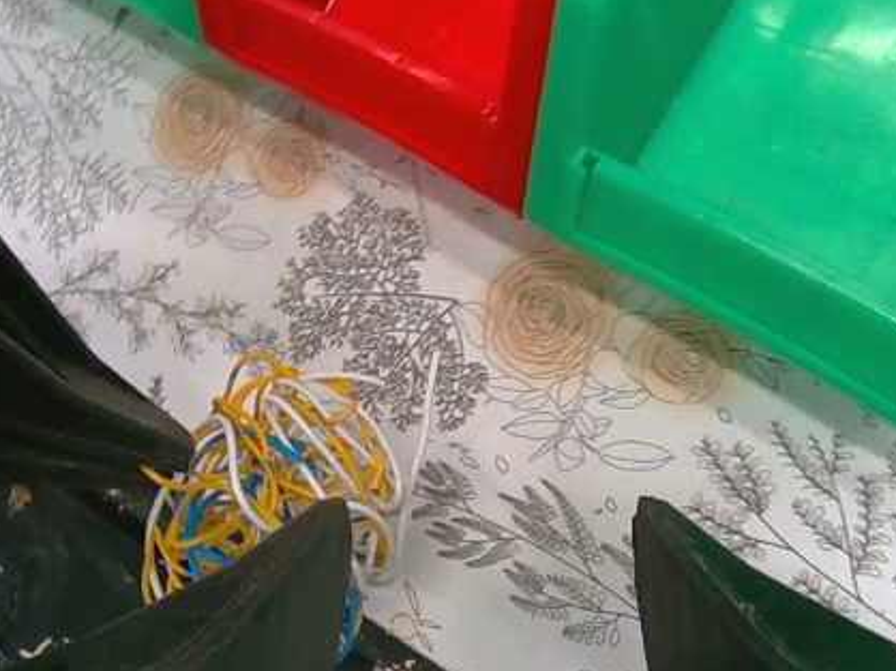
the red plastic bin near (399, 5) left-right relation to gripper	left
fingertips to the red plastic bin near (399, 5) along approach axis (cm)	19.3
